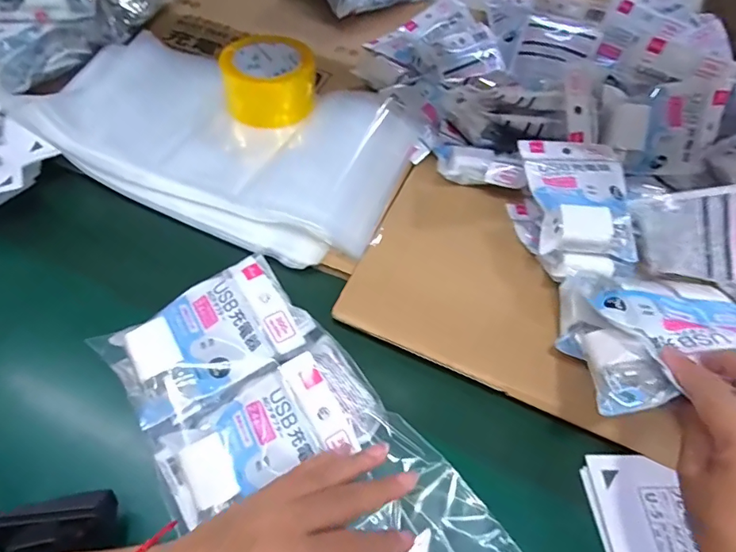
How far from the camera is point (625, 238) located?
1.524 ft

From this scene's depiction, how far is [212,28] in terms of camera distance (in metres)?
0.68

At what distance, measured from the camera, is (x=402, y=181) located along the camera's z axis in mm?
558

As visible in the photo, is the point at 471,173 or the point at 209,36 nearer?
the point at 471,173

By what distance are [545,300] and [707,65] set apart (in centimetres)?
30.9

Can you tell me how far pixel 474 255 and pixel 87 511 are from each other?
15.79 inches

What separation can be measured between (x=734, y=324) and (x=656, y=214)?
113 mm

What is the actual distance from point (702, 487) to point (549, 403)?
5.06 inches

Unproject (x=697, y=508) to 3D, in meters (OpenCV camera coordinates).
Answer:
(0.187, 0.134, 0.291)

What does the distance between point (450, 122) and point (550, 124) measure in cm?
11.4

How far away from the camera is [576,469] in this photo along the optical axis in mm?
399

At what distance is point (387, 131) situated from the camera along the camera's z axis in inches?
21.69

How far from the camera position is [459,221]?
1.745 ft

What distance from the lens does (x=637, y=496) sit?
15.29 inches

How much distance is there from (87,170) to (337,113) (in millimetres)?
289

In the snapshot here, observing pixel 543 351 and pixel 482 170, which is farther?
pixel 482 170

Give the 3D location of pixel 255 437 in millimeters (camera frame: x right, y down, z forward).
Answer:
(-85, 121, 351)

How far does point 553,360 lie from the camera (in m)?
0.43

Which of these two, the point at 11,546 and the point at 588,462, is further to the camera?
the point at 588,462

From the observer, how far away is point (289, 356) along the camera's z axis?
368 mm

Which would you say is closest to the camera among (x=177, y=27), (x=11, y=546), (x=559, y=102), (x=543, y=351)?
(x=11, y=546)

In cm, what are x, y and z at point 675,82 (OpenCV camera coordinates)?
(32.1, -20.4, 53.3)

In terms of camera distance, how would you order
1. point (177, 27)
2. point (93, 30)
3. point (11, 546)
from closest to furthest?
point (11, 546) → point (93, 30) → point (177, 27)
